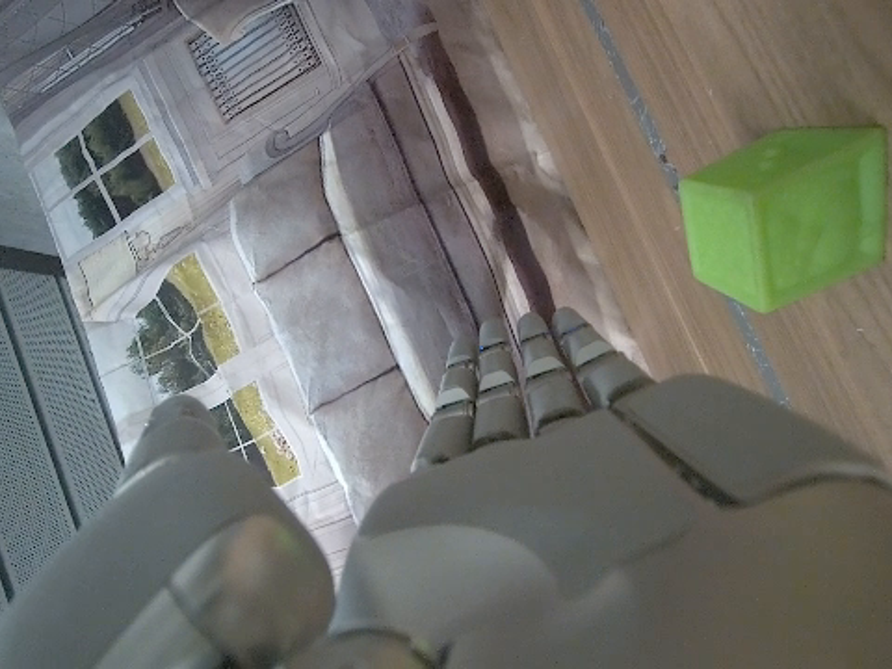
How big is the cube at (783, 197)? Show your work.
Actual size ≈ 7.9 cm
Edge pixels: (783, 131), (783, 305)
Size in pixels = 305 − 131 = 174 px
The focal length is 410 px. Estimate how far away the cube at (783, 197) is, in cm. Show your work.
Depth = focal length × actual size ÷ size in pixels = 410 × 7.9 ÷ 174 = 18.6 cm
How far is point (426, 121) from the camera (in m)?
0.580
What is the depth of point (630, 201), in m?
0.406
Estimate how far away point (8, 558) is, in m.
1.038
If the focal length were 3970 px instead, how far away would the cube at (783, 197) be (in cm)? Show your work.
Depth = focal length × actual size ÷ size in pixels = 3970 × 7.9 ÷ 174 = 180.2 cm
